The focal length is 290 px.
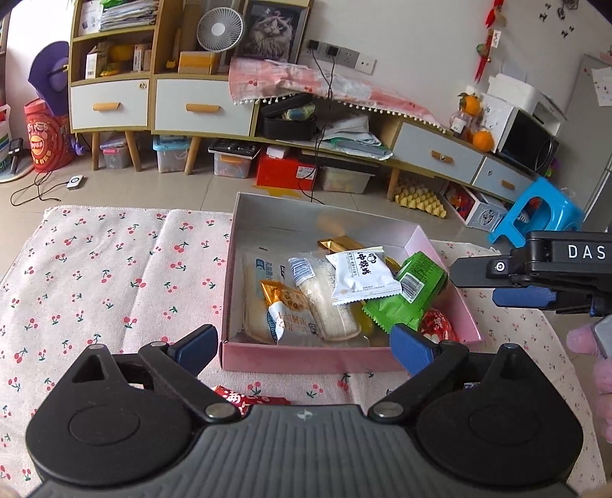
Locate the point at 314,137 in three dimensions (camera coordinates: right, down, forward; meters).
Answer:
(0.038, -0.446, 0.970)

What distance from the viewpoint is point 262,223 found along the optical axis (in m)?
0.34

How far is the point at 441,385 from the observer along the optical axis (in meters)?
0.07

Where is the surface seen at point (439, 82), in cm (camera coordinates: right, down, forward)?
(64.4, -84.2, 104.3)

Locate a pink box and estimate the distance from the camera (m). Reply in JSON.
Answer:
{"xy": [306, 357], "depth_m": 0.199}

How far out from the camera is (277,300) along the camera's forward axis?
22.6 centimetres

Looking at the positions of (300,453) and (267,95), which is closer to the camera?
(300,453)

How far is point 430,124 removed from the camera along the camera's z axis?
0.94 meters

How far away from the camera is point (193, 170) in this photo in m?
1.05

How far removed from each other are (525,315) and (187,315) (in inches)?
18.54

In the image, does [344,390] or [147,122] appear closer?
[344,390]

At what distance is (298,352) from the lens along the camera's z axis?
7.55 inches

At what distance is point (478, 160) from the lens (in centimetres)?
106.0

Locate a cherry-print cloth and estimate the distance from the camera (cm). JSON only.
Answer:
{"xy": [115, 275], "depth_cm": 24.4}

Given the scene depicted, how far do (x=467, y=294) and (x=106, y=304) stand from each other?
44.2 cm

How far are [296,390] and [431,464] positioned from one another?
182mm

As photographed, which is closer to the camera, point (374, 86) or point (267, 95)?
point (267, 95)

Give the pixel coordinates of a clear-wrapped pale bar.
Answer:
[325,302]

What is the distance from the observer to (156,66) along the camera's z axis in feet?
2.31

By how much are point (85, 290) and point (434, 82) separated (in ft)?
4.78
